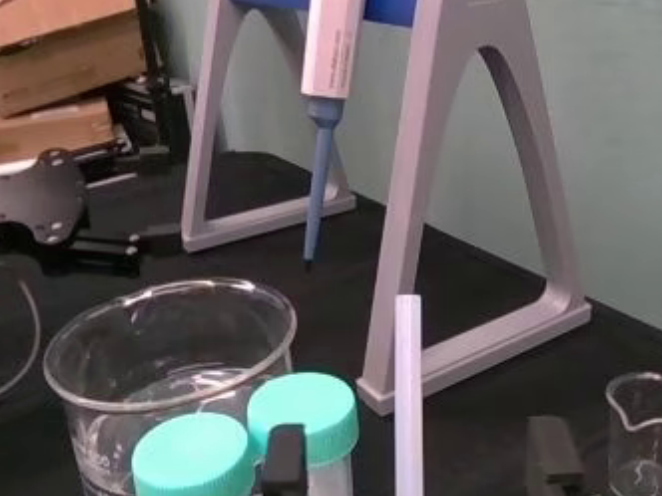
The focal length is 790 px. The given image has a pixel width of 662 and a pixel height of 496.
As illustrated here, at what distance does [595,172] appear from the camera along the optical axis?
84.6 cm

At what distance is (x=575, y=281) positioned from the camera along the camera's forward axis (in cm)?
49.7

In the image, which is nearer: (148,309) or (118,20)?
(148,309)

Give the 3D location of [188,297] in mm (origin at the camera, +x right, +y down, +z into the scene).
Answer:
(-62, 21, 350)

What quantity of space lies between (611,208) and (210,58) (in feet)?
1.550

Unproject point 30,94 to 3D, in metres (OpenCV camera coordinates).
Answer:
(-0.688, -0.354, 1.810)

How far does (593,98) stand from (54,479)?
2.100ft

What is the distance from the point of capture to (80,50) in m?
1.804

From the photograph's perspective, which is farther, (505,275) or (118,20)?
(118,20)

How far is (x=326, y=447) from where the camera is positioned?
0.240 m

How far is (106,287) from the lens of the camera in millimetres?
631

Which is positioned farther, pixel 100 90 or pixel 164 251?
pixel 100 90

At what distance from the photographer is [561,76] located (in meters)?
0.846

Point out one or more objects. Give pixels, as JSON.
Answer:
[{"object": "stirring rod", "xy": [411, 447]}]

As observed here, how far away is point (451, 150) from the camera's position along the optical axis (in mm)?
1052

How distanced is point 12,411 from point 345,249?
277 millimetres

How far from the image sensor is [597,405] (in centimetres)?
43.2

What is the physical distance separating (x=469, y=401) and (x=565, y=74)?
51.1cm
